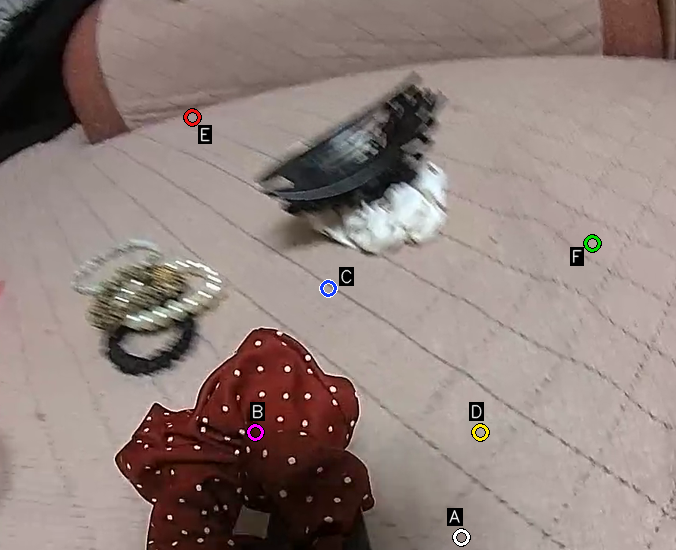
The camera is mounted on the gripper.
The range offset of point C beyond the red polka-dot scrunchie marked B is 13.5 cm.
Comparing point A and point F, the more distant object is point F.
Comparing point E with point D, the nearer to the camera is point D.
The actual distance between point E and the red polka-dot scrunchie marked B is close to 49.5 cm.
